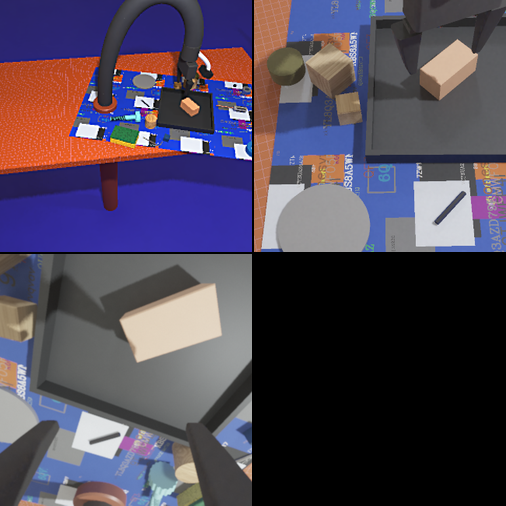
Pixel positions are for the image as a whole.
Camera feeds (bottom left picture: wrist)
Sighting down the gripper, is the box at x=173, y=322 within 3 cm of that line? No.
In the gripper's own coordinates, how far up or down is the cylinder at x=184, y=463 from its approach axis in cm? That's 11 cm down, gripper frame.
I need to know whether the hex key at x=249, y=456 is less than 30 cm from the hand's fingertips. Yes.
Is the cube at x=8, y=317 higher or lower than the gripper's aim point in the wrist camera, and by what distance in cm? About 4 cm up.
Say the depth of the box at x=173, y=322. Answer in cm. I'd say 11 cm.
